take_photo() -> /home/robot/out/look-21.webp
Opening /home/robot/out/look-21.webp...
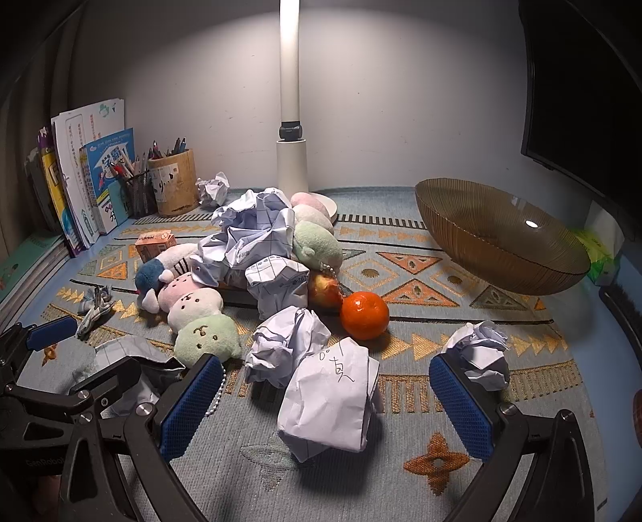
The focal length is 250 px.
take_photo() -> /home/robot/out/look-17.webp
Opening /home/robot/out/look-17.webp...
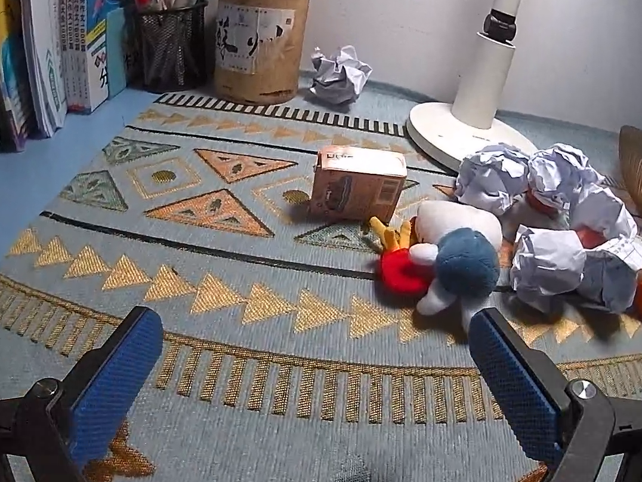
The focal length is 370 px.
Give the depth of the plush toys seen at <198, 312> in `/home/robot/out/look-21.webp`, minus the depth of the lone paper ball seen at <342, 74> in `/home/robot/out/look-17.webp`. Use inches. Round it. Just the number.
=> -7
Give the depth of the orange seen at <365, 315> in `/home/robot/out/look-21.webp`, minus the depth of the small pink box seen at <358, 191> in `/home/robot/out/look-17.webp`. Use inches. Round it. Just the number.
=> -2
